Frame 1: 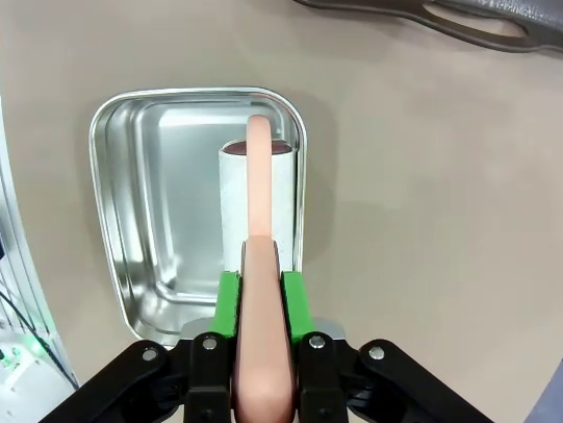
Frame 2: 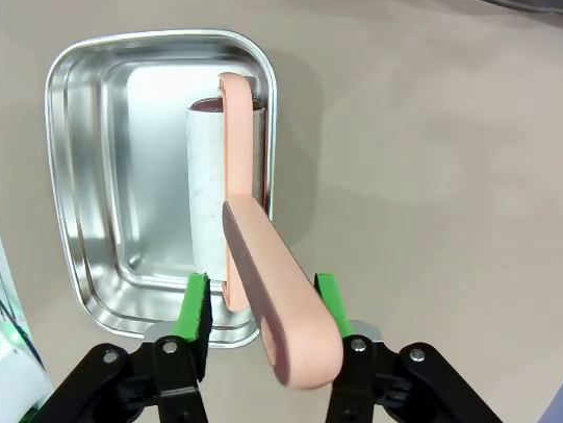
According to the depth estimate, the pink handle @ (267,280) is 5 in from the camera.
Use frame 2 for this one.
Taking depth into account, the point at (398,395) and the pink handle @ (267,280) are 2 in apart.
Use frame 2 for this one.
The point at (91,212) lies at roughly 9 in from the camera.
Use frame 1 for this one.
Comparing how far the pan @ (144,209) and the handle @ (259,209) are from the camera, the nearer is the handle.
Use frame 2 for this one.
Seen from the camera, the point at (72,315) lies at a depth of 12 in.
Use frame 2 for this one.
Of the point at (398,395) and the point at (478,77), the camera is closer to the point at (398,395).
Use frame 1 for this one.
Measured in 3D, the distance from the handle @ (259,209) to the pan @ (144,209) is 6 in.
